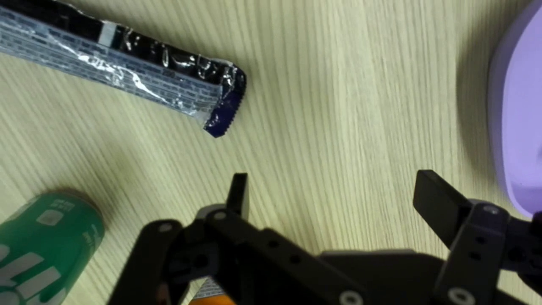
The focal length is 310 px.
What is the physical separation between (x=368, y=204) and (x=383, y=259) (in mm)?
167

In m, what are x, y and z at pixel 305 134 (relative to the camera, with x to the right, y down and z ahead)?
(0.022, -0.010, 0.221)

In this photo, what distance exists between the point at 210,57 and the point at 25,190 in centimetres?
16.2

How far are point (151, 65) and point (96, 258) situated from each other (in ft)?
0.552

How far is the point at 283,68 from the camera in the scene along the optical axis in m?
0.201

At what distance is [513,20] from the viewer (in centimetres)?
20.2

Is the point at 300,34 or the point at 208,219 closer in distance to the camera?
the point at 208,219

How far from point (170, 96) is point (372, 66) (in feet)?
0.430

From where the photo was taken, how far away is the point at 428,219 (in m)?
0.145

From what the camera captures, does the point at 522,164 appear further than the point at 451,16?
Yes

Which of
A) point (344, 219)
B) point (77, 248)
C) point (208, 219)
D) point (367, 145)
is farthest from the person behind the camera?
point (344, 219)

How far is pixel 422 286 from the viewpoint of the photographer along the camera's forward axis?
80 millimetres

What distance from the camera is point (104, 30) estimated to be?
16.6cm

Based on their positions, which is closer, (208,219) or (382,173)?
(208,219)

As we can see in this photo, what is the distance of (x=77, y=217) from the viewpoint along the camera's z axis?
20.2 centimetres

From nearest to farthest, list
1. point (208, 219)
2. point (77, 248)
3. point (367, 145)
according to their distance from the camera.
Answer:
1. point (208, 219)
2. point (77, 248)
3. point (367, 145)

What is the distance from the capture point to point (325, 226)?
255 mm

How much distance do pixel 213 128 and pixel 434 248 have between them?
0.223 metres

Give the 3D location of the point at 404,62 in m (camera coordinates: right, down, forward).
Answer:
(0.088, -0.058, 0.207)

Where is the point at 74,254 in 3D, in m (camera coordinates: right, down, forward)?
(-0.121, 0.064, 0.188)

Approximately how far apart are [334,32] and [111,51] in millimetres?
131

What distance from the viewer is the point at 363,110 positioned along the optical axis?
218mm

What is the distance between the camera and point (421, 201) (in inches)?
5.96
